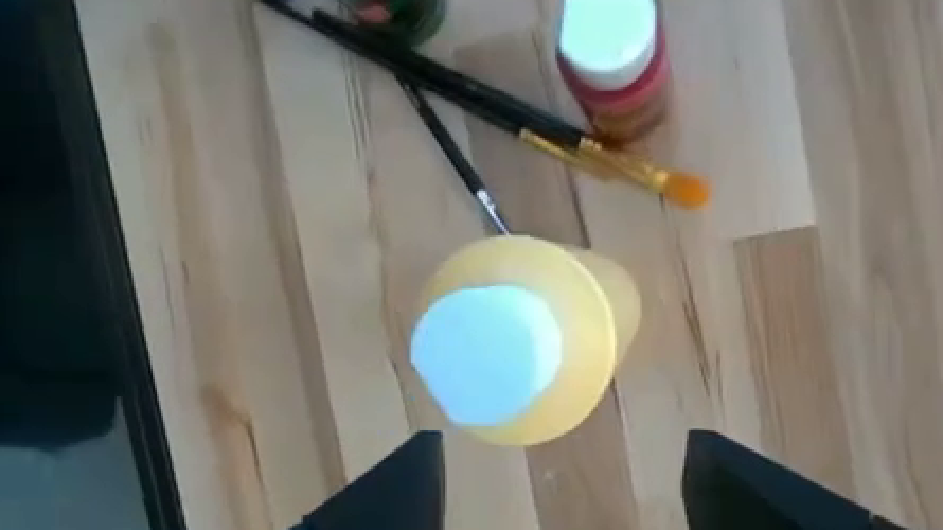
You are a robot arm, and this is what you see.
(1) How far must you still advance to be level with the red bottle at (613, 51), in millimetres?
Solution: ~105 mm.
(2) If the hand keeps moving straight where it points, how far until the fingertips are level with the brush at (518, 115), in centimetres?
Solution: ~20.5 cm.
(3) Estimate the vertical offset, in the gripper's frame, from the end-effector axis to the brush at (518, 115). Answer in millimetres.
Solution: Up by 42 mm.
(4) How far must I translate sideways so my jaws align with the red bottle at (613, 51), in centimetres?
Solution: Right by 1.7 cm.
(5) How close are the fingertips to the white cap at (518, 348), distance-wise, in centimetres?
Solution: ~3.0 cm.
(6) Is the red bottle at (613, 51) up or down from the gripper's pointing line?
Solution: Up.
